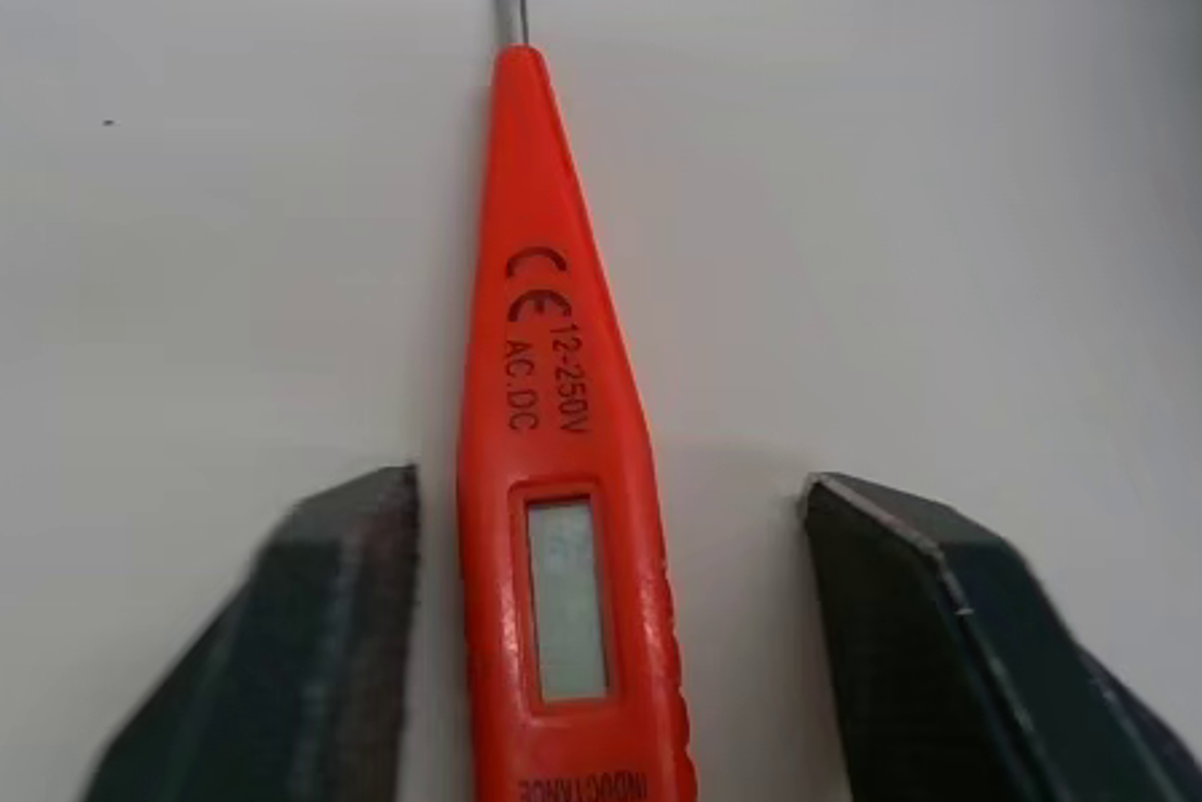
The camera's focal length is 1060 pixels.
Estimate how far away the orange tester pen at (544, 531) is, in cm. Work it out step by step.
True size ~ 1.8 cm
Edge pixels: (459, 537), (660, 524)
Apparent size = sqrt((660 - 459)**2 + (537 - 524)**2) = 201 px
Distance = focal length * true size / apparent size = 1060 * 1.8 / 201 = 9.5 cm
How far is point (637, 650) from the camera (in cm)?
8.8
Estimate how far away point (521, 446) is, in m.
0.094
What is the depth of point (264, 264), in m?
0.107
